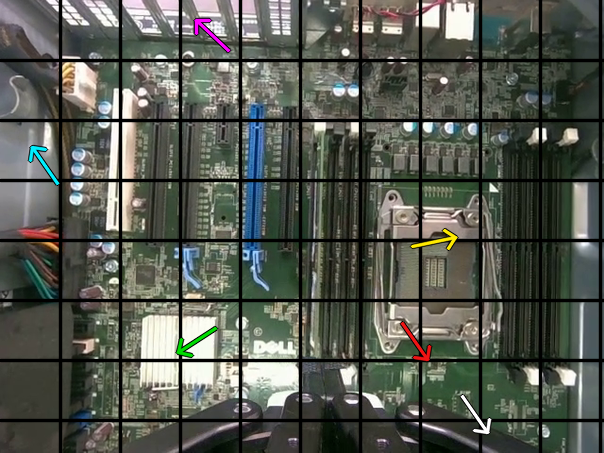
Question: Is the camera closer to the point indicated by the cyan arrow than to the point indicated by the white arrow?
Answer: No

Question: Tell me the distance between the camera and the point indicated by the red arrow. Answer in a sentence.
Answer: The point indicated by the red arrow sits about 24 cm away.

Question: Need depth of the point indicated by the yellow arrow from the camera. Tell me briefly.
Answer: Roughly 23 cm.

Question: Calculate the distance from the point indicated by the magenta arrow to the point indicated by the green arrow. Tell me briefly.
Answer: About 20 cm.

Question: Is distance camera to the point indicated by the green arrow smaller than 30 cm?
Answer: Yes

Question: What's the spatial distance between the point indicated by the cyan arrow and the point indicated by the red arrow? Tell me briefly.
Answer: approx 27 cm

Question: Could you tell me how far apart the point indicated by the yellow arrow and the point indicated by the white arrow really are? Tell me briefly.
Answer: It's about 16 cm.

